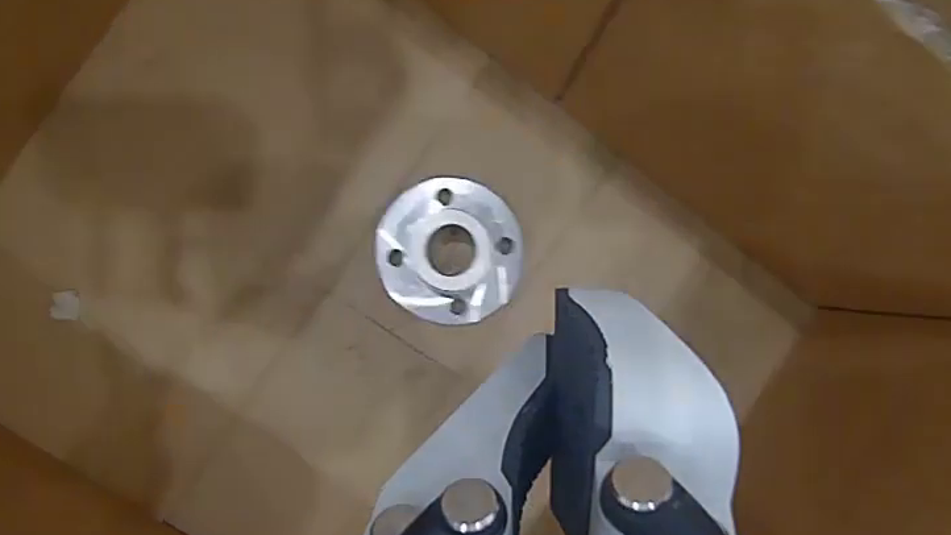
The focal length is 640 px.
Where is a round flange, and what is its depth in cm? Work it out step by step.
Position in the image: (448, 244)
Opposite edges: (374, 251), (522, 251)
Size in pixels = 522 − 374 = 148 px
Actual size ≈ 5.5 cm
Depth = focal length × actual size ÷ size in pixels = 640 × 5.5 ÷ 148 = 23.8 cm
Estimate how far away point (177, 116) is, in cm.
22.6
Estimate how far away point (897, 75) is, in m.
0.118
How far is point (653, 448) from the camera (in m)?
0.097
